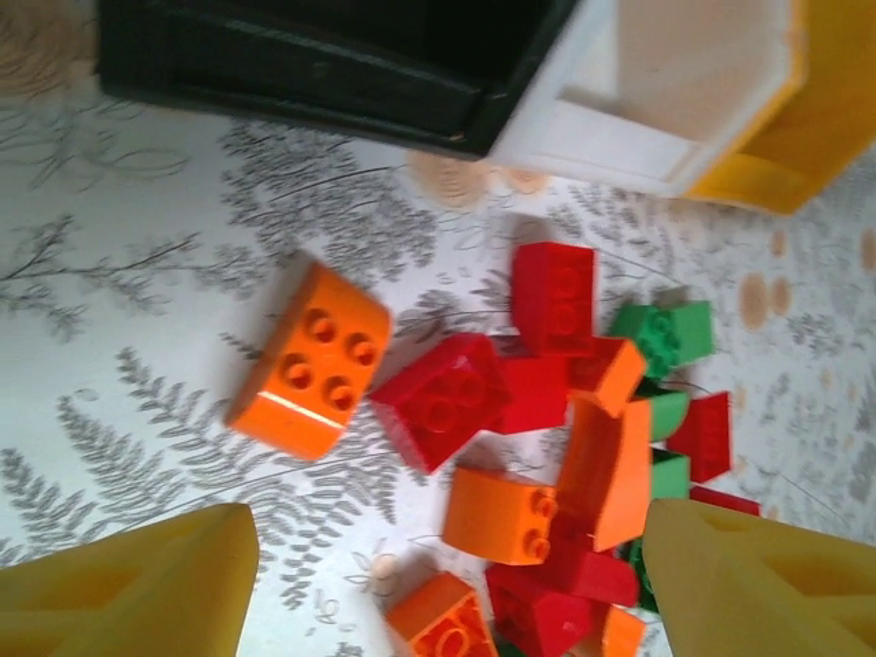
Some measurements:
To get the outlying orange brick at (308,362) sliding away from the red brick at (445,397), which side of it do I hit, right or left, camera view? Answer: Right.
After rotating this photo by 360 degrees, is the outlying orange brick at (308,362) to the right or left of the red brick at (445,397)? Answer: Left.
